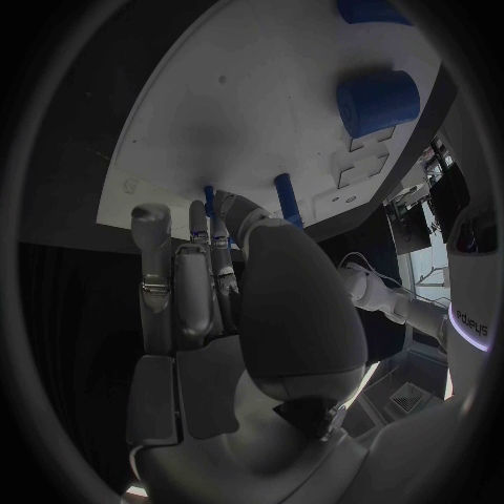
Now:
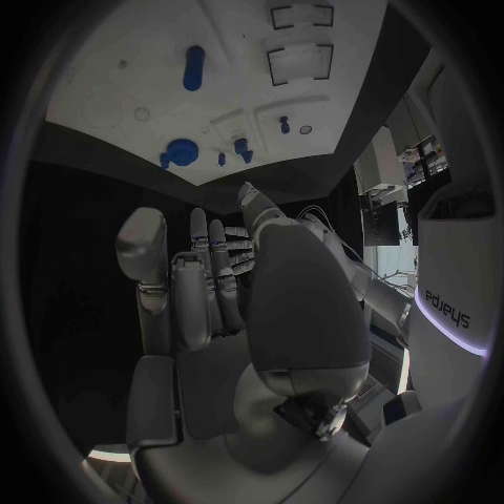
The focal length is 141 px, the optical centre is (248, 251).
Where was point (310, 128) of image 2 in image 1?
[354, 197]
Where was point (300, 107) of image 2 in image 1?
[350, 187]
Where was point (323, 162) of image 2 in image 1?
[359, 208]
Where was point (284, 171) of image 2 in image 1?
[325, 224]
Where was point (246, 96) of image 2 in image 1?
[308, 190]
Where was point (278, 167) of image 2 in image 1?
[321, 223]
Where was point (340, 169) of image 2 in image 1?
[373, 207]
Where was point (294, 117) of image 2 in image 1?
[344, 193]
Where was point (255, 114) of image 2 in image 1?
[312, 200]
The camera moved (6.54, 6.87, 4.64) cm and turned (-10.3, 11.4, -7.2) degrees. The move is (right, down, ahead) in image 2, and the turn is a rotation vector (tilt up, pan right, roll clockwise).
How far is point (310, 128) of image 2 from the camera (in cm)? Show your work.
In image 1: (354, 197)
Lens distortion: too large to triangulate
Depth by eye ≈ 20.0 cm
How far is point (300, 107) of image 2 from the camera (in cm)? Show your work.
In image 1: (350, 187)
Lens distortion: too large to triangulate
Depth by eye ≈ 15.8 cm
